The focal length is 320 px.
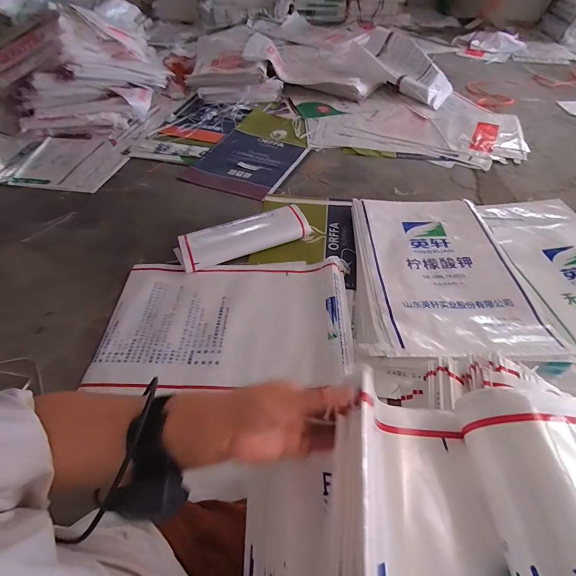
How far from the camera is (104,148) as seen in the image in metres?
1.928

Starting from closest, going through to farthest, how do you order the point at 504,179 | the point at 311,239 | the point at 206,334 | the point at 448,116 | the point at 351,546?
the point at 351,546 → the point at 206,334 → the point at 311,239 → the point at 504,179 → the point at 448,116

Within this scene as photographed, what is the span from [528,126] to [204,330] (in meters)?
2.312

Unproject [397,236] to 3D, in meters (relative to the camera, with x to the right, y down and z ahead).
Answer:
(0.423, -0.199, 1.233)

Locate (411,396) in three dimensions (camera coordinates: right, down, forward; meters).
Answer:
(0.262, 0.230, 0.675)

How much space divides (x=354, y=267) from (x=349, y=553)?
3.243 ft

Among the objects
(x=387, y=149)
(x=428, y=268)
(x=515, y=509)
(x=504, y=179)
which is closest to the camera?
(x=515, y=509)

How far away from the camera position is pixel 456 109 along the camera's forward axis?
2184 millimetres

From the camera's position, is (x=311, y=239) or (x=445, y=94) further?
(x=445, y=94)

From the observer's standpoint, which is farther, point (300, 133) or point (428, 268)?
point (300, 133)

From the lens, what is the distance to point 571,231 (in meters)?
1.322

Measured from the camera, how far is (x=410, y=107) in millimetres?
2156

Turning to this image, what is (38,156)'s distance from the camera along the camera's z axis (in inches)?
73.89

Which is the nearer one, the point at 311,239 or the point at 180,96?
the point at 311,239

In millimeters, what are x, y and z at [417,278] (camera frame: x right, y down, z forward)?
(451, -33, 1106)

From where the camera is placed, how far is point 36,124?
6.503 ft

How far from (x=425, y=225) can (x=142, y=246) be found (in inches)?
50.03

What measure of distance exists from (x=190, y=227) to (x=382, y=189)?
95.8cm

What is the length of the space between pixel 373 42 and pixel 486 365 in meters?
2.575

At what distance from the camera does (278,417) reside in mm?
315

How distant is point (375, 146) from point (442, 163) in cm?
37.8

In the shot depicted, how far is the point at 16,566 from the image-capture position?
0.192 meters

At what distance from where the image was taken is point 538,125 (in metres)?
1.976
